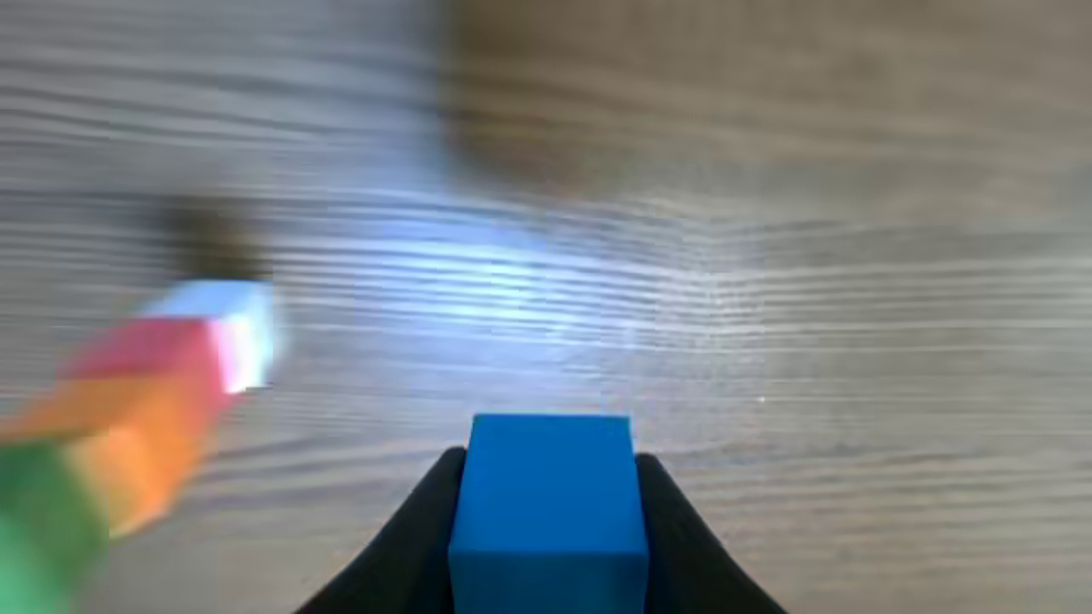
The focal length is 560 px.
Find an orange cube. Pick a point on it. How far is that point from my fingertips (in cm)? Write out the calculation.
Where the fingertips would meet: at (545, 484), depth ≈ 9.9 cm
Orange cube: at (120, 420), depth ≈ 12.2 cm
Forward = object depth - fingertip depth = 12.2 - 9.9 = 2.3 cm
Right of the fingertips ≈ -9.4 cm
Down from the fingertips ≈ -0.7 cm
Distance = √(forward² + right² + down²) = √(2.3² + (-9.4)² + (-0.7)²) = 9.7 cm
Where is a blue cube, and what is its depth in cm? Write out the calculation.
Position in the image: (548, 551)
Edge pixels: (456, 514), (642, 514)
Apparent size = 642 - 456 = 186 px
Real size ≈ 2.5 cm
Distance from the camera = focal length · real size / apparent size = 560 · 2.5 / 186 = 7.5 cm
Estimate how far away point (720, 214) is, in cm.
17.8
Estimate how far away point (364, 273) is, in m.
0.184
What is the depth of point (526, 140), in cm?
16.6
